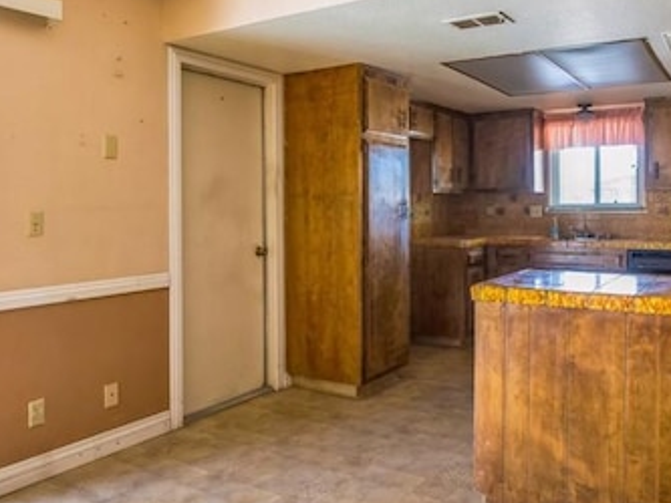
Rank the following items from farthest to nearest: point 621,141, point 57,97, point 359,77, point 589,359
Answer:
point 621,141, point 359,77, point 57,97, point 589,359

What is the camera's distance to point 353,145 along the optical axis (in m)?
3.91

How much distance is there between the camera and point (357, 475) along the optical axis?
9.61 ft

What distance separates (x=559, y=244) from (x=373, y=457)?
115 inches

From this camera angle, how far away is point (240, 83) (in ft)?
13.2

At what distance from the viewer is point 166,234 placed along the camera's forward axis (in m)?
3.56

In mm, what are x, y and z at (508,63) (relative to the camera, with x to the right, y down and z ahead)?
(1114, -1211, 3648)

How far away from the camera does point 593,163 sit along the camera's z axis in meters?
5.55

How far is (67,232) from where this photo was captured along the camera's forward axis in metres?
3.12

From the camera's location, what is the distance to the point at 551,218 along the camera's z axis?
5.74 meters

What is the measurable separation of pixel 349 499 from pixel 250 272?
1886 millimetres

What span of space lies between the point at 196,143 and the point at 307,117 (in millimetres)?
777

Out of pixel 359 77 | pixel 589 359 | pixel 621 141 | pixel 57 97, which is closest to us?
pixel 589 359

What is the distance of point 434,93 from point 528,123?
1.29 metres

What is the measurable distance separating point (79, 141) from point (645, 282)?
2712mm

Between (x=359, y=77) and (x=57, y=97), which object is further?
(x=359, y=77)

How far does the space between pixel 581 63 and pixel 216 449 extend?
3135 millimetres

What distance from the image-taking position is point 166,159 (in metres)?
3.52

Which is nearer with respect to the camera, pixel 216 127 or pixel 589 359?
pixel 589 359

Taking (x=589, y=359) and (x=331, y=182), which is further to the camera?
(x=331, y=182)

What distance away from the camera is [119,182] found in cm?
332

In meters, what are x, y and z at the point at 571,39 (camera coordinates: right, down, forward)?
(1.29, -1.17, 3.06)

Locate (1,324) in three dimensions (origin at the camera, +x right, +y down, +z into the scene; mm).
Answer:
(-1450, 306, 2927)
